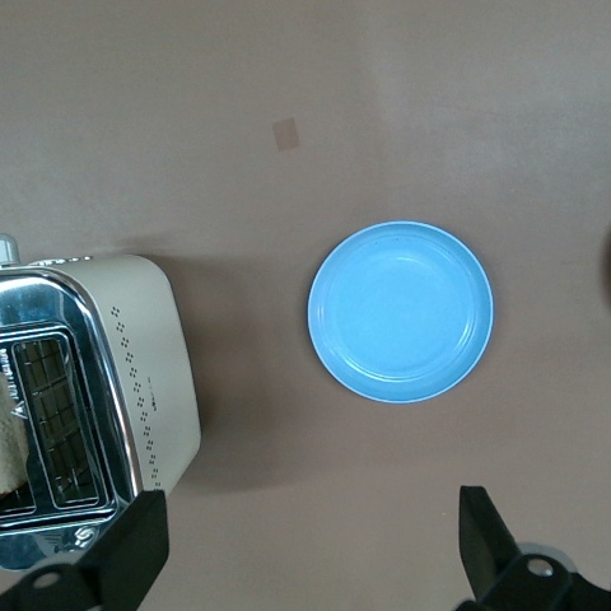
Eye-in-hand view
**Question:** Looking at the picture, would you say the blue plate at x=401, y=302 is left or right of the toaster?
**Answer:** right

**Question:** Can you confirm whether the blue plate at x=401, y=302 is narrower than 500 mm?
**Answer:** yes

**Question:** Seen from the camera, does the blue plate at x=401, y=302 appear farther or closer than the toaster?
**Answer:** farther

